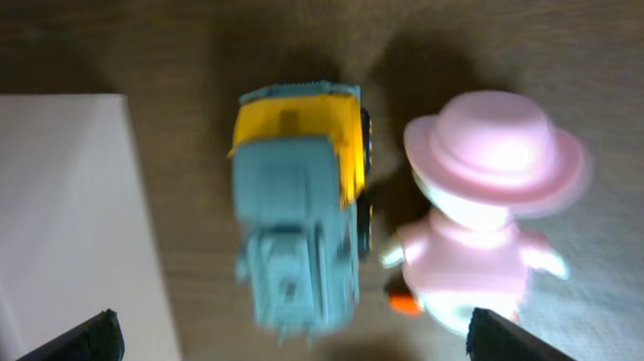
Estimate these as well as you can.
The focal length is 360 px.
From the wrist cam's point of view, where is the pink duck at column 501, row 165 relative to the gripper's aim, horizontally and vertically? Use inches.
right 3.0 in / up 1.1 in

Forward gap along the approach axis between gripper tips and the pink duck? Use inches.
2.0 in

